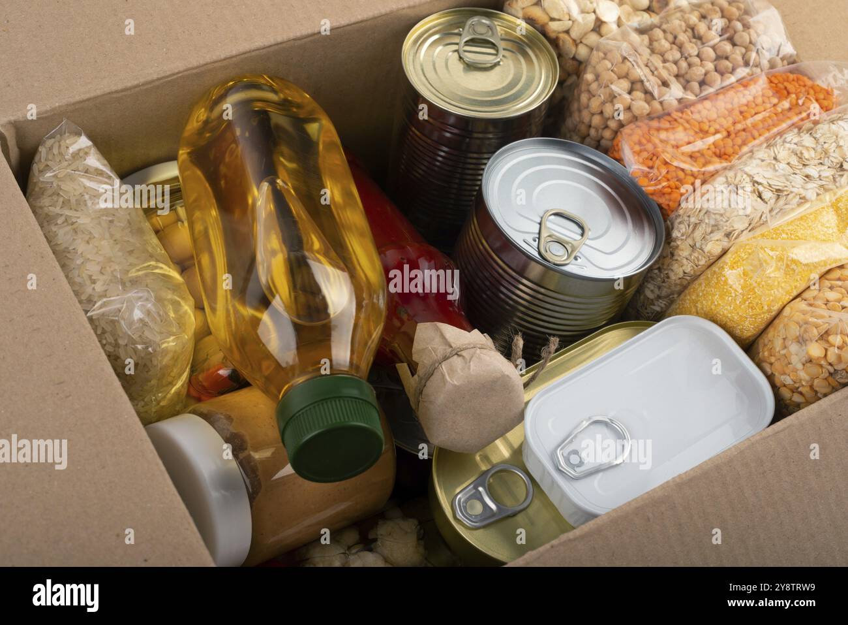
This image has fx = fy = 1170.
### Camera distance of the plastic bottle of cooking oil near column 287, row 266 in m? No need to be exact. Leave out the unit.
0.47

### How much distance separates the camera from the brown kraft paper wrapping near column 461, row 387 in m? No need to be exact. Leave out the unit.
0.47

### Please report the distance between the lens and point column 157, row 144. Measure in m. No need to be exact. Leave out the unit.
0.54

